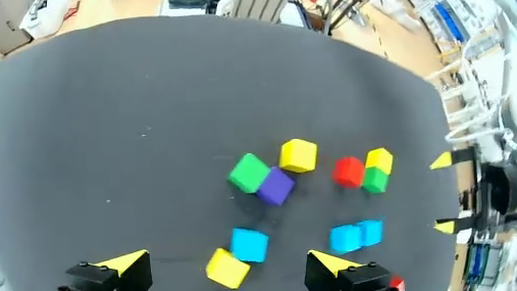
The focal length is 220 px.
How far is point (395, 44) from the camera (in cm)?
154.4
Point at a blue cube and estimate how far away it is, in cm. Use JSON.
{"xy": [249, 244], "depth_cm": 21.2}
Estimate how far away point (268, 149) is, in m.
0.26
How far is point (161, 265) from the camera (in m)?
0.22
